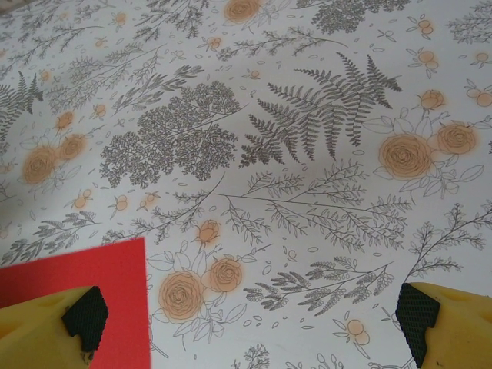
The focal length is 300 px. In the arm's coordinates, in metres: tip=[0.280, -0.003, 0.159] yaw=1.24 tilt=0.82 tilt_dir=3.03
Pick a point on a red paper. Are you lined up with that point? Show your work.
Red paper: at (113, 267)
Spot straight below the gripper: (293, 297)
Offset right in the picture ≈ -0.159 m
Offset up in the picture ≈ 0.027 m
Picture right, in the arm's axes = (cos(yaw), sin(yaw)) = (cos(1.24), sin(1.24)) = (0.325, 0.946)
Picture up, in the arm's axes = (-sin(yaw), cos(yaw)) = (-0.946, 0.325)
Move = offset right · picture right + offset up · picture up = -0.159 · (0.325, 0.946) + 0.027 · (-0.946, 0.325) = (-0.077, -0.142) m
Target = tip + move = (0.280, -0.003) + (-0.077, -0.142) = (0.203, -0.145) m
Length of the move = √((-0.077)² + (-0.142)²) = 0.162 m
Lined up (within 0.02 m)? 0.162 ≥ 0.02, so no
